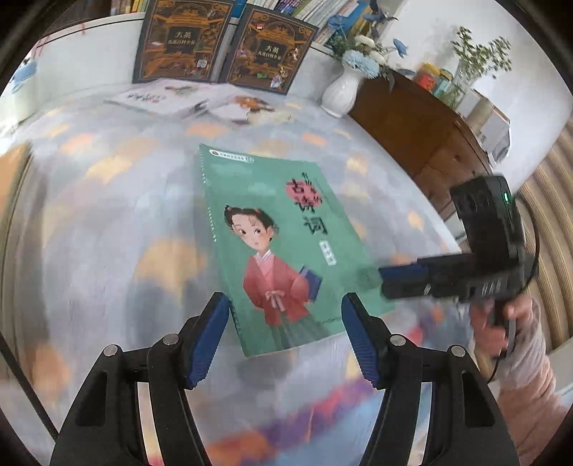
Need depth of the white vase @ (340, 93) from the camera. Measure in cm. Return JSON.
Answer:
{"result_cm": 51.2}
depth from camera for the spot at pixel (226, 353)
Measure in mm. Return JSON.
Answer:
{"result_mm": 130}
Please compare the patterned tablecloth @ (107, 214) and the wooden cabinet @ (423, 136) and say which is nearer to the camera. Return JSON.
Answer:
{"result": "patterned tablecloth"}
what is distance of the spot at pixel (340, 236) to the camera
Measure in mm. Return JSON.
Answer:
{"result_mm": 235}
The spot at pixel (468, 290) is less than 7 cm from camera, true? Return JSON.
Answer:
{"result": false}
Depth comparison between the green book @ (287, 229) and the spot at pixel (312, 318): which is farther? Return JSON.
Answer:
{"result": "green book @ (287, 229)"}
